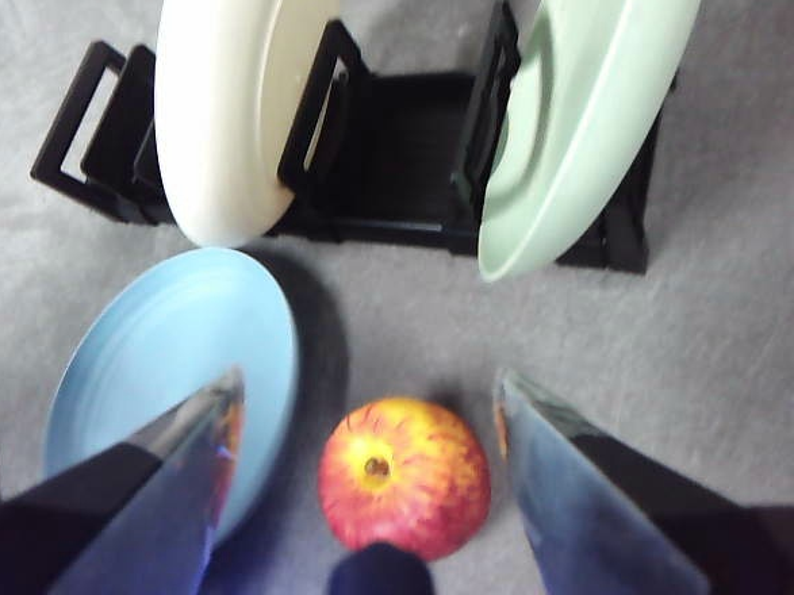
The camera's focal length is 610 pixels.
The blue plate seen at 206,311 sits 0.300 meters from the gripper's fingertips.
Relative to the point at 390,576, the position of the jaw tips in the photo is higher.
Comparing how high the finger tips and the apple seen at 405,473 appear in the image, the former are higher.
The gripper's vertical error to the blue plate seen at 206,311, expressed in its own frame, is 0.104 meters down.
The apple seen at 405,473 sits 0.128 meters from the gripper's fingertips.
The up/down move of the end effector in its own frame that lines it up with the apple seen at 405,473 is 0.095 meters down.
